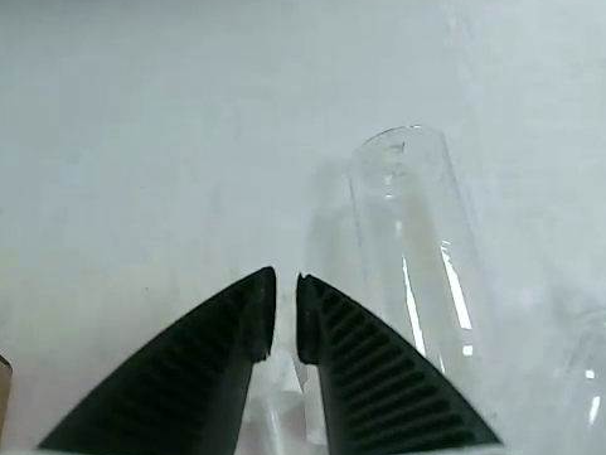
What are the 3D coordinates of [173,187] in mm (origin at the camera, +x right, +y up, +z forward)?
(-57, 18, 249)

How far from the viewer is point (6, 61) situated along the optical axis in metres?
0.303

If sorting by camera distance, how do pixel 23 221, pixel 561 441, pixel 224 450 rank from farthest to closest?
pixel 23 221 → pixel 561 441 → pixel 224 450

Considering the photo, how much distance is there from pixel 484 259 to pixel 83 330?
15.3 centimetres

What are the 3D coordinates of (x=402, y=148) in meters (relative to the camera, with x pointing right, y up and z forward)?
(0.044, 0.035, 0.253)

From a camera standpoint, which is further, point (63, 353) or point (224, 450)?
point (63, 353)

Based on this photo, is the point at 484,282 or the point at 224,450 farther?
the point at 484,282

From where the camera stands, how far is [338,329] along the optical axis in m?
0.120

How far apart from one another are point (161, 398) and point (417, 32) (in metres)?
0.253

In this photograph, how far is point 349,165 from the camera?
0.820 ft

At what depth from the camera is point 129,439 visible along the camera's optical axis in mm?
86

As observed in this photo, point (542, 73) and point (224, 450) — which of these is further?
point (542, 73)

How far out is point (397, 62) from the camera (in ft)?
0.933

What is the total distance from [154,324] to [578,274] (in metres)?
0.158

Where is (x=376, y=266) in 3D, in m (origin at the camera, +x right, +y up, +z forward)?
(0.028, -0.015, 0.221)

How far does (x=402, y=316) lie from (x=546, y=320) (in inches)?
1.96

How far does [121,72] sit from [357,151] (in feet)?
0.432

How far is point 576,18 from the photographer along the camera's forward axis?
29.4 cm

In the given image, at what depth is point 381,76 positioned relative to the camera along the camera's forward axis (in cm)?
28.0

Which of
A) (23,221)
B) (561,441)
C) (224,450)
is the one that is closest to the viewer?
(224,450)

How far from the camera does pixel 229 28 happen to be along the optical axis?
30.7 centimetres

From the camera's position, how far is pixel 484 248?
0.223 m

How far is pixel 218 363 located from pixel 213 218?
5.40 inches
